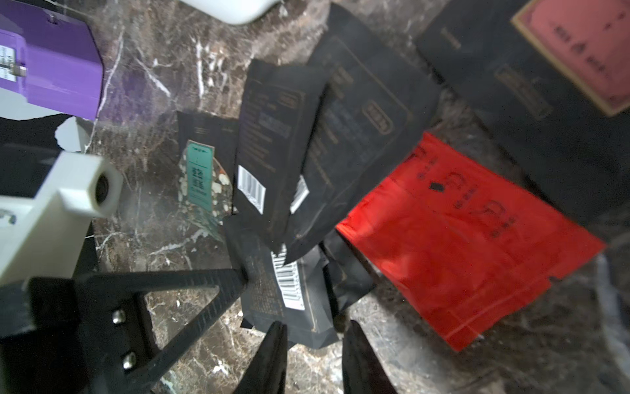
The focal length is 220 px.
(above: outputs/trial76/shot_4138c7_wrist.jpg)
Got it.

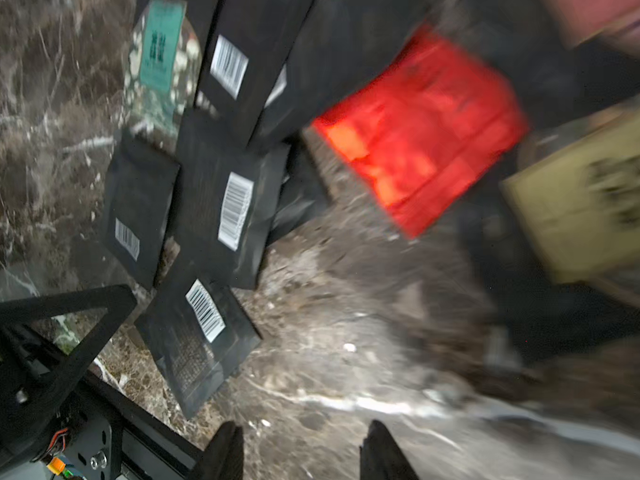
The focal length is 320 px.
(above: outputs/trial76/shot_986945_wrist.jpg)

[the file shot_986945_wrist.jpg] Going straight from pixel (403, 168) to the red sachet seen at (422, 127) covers 1.5 centimetres.
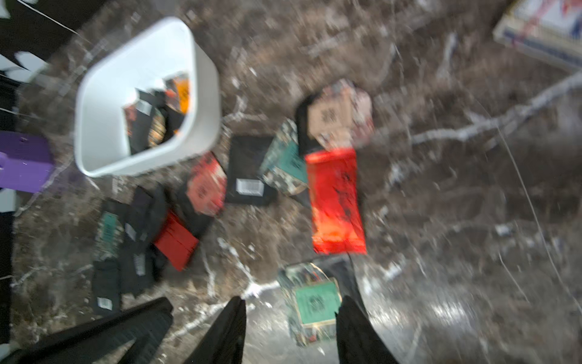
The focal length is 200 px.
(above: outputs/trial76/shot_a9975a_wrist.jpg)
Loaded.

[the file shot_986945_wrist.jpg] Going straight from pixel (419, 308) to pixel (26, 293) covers 41.1 centimetres.
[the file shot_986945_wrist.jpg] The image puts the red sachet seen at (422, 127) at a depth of 12.2 centimetres.
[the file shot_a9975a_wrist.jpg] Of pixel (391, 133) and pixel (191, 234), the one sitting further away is pixel (191, 234).
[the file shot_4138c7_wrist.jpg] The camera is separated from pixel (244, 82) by 14.5 centimetres.
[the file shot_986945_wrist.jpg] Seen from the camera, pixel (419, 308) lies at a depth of 13.6 centimetres.
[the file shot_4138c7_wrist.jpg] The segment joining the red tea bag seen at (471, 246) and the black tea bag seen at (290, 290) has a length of 8.9 centimetres.
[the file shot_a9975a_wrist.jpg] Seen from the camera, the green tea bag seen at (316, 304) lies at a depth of 22.1 centimetres.
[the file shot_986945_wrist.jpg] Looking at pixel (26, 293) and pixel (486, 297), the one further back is pixel (26, 293).
